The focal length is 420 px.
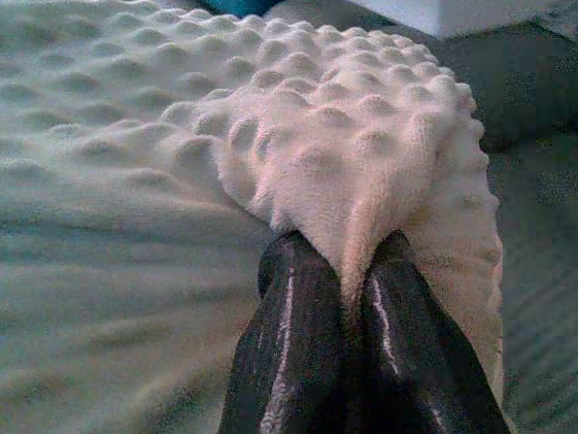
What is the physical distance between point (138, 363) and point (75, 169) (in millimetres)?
48

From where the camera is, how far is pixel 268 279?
0.084m

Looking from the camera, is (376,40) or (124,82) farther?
(376,40)

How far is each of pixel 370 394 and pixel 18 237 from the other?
0.255ft

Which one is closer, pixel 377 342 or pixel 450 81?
pixel 377 342

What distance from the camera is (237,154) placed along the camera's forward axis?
0.110 metres

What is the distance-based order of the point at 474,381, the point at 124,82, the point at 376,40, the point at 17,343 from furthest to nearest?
the point at 376,40 > the point at 124,82 > the point at 17,343 > the point at 474,381

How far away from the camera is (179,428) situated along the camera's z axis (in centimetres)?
7.9

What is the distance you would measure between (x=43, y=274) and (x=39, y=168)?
0.025 meters

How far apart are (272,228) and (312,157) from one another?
0.060 ft

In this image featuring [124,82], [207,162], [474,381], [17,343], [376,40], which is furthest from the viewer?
[376,40]

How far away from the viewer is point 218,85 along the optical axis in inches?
5.99

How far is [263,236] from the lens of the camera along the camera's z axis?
101mm

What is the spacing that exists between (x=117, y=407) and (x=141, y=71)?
110 mm

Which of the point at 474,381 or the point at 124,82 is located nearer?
the point at 474,381

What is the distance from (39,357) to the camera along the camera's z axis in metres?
0.081

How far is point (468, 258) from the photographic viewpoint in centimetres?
11.5

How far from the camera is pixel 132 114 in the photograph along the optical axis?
13.2 cm

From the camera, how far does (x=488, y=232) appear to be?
125 millimetres

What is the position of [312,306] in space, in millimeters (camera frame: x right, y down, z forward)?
(4, 14, 65)

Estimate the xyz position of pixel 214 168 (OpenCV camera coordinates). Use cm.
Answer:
(-1.9, -1.2, 11.0)

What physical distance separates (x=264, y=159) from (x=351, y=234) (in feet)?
0.115

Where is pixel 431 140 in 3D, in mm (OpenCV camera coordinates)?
(40, -21, 114)
